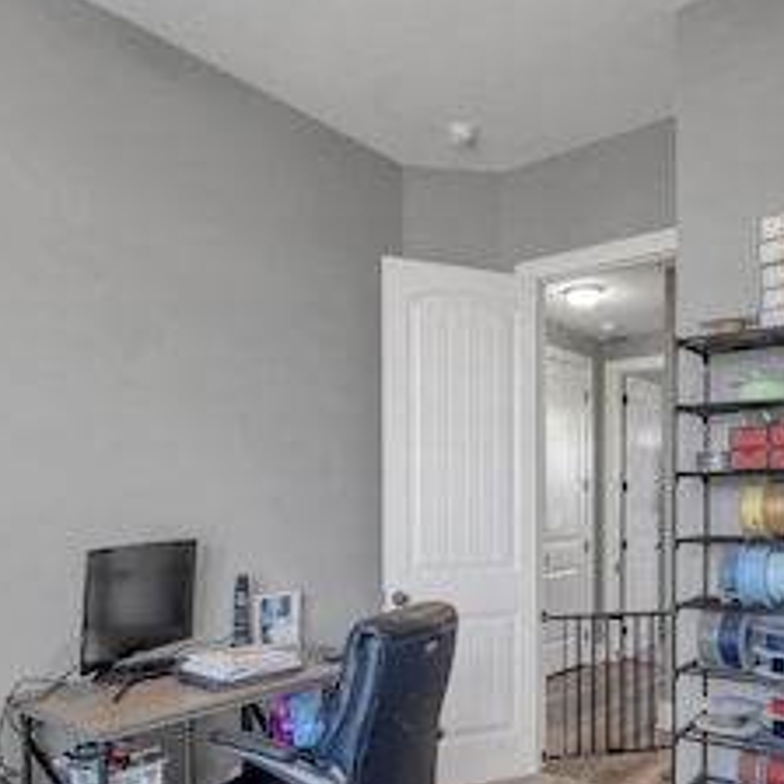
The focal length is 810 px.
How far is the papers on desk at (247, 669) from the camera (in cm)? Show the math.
Opposite edges: (177, 672), (302, 658)
Physical size ≈ 38.8 cm
Apparent size = √((302 - 177)² + (672 - 658)²) = 126 px
Distance from the camera = focal length · physical size / apparent size = 810 · 38.8 / 126 = 249.4 cm
